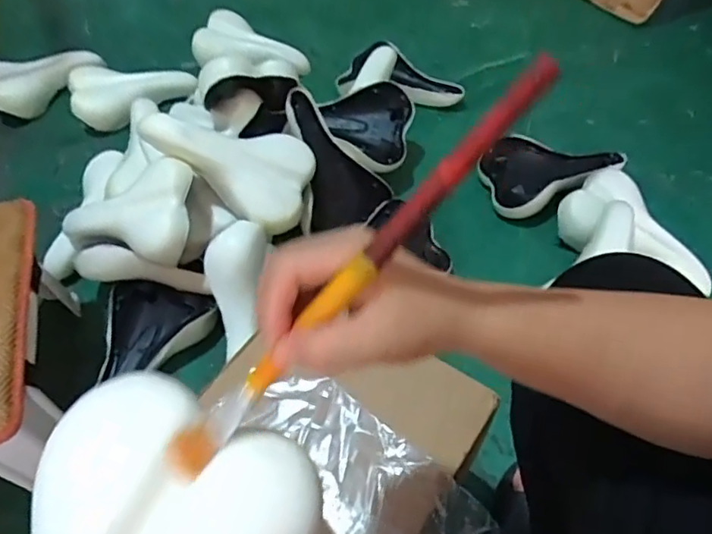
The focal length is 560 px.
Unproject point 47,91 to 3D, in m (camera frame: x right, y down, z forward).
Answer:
(-0.638, -0.363, 1.164)

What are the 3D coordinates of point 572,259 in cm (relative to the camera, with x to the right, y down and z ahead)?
(37.6, -1.4, 96.4)

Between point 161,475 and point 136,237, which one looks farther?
point 136,237

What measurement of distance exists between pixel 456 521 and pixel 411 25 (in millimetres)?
1278

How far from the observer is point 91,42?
134.0 centimetres

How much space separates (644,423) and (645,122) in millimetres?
1027

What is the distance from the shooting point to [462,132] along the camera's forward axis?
1213 millimetres

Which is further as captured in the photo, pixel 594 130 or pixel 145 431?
pixel 594 130

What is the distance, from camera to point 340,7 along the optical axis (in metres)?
1.44

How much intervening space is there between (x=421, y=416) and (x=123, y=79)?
93.0 cm

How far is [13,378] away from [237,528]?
432 mm

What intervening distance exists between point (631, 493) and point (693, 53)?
1.32 metres

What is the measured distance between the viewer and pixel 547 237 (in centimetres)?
96.9

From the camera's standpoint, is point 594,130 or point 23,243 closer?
point 23,243

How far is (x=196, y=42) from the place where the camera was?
1.21 metres

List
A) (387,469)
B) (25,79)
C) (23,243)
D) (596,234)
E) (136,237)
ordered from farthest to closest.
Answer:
(25,79), (596,234), (136,237), (23,243), (387,469)

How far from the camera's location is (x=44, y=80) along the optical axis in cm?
115.5

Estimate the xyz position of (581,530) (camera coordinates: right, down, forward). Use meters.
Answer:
(0.165, 0.193, 0.407)

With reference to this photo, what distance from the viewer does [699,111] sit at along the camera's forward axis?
119.4 centimetres

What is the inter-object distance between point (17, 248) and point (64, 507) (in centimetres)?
49.8

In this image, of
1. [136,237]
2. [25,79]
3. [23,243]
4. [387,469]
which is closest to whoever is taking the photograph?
[387,469]

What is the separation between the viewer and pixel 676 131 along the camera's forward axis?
3.802ft

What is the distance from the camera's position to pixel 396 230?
263mm
